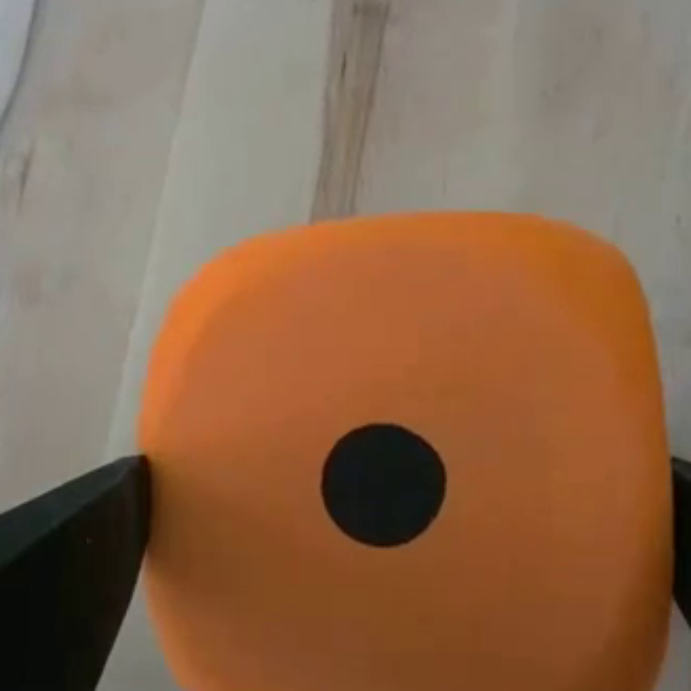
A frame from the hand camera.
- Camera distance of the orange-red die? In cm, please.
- About 10.2 centimeters
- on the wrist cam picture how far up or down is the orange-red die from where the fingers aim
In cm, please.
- Up 0.7 centimeters
